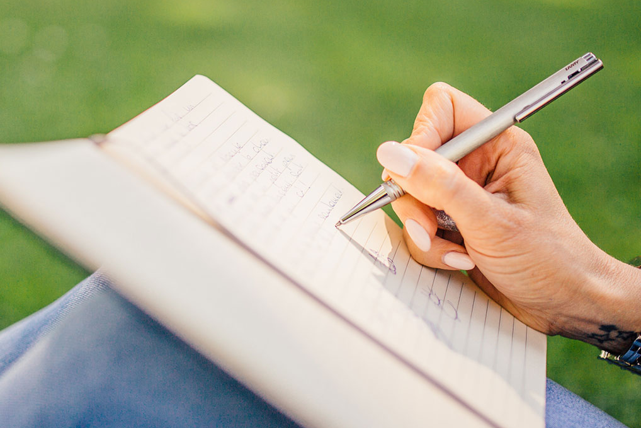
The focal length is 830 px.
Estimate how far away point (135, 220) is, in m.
0.240
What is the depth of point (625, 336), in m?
0.341
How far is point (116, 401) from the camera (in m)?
0.266
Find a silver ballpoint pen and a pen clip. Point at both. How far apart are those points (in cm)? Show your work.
Silver ballpoint pen: at (490, 127), depth ≈ 34.8 cm
Pen clip: at (563, 85), depth ≈ 35.2 cm
Difference across the image ≈ 3.7 cm
Depth difference = 35.2 - 34.8 = 0.4 cm
Distance = √(difference across the image² + depth difference²) = √(3.7² + 0.4²) = 3.7 cm
